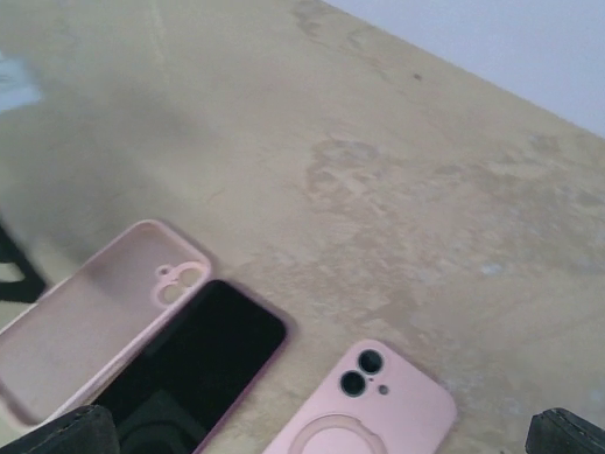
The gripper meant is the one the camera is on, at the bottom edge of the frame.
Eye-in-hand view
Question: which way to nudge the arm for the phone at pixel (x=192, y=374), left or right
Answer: Left

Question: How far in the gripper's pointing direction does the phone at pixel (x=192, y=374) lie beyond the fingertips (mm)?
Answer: 154 millimeters

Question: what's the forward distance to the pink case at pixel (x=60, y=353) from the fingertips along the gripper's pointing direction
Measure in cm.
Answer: 16.9 centimeters

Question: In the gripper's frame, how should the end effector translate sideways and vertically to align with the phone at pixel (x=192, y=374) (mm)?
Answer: 80 millimeters left, 106 millimeters down

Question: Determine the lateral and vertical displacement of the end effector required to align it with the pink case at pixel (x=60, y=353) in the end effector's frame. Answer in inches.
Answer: 6.7 inches left, 4.0 inches down

